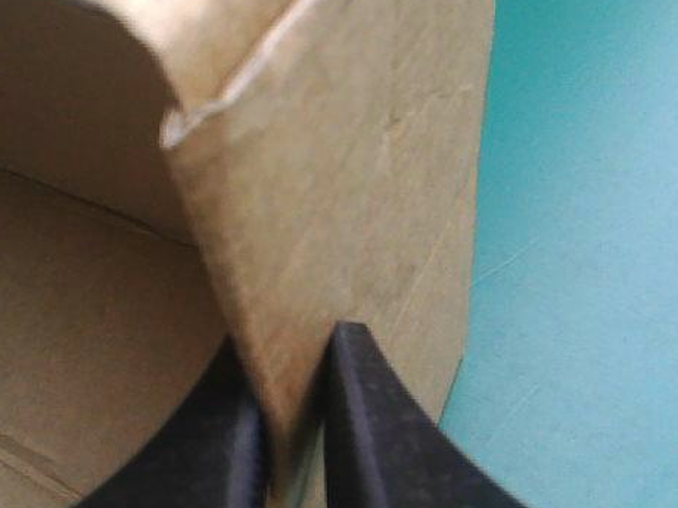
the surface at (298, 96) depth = 7.7cm
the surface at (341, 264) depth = 10.5cm
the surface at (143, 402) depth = 22.2cm
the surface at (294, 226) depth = 8.6cm
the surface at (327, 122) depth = 8.7cm
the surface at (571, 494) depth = 22.5cm
